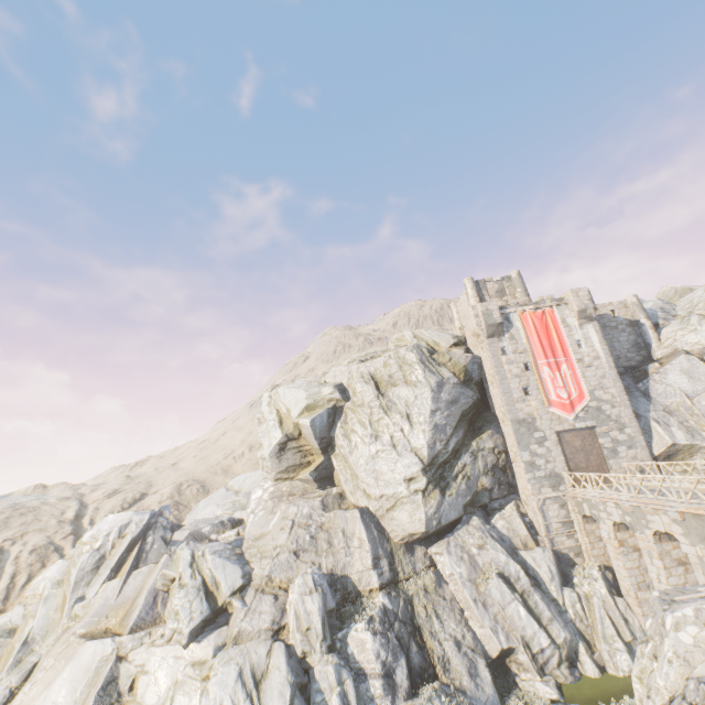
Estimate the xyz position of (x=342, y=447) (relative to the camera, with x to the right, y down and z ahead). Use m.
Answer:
(-0.83, 7.59, 28.06)

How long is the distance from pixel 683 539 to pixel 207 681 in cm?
2379

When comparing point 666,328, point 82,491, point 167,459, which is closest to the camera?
point 666,328

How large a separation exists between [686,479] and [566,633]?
10.8 m

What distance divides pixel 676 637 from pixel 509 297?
106ft

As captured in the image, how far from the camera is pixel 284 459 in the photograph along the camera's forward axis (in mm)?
29812

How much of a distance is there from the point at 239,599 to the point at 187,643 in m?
3.09

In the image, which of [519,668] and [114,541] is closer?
[519,668]

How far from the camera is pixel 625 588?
66.3 ft

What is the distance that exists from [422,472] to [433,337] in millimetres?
12812

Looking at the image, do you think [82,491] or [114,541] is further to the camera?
[82,491]

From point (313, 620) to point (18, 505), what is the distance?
45002 millimetres

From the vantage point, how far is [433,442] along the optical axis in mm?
25203

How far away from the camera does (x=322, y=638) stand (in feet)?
60.1

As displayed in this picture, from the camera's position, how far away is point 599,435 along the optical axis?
2559 centimetres

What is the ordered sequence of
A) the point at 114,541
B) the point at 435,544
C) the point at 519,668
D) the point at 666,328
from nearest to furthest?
the point at 519,668 < the point at 435,544 < the point at 114,541 < the point at 666,328

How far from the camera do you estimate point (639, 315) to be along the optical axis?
102 feet

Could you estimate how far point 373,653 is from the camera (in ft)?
59.5

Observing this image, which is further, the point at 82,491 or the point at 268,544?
the point at 82,491

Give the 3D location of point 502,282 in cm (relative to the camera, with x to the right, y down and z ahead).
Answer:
(1510, -703, 3541)

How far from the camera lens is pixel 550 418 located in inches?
1027

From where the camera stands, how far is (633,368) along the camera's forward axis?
30.1 metres

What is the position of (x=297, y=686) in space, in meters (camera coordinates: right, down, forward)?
(-2.58, 15.84, 16.70)
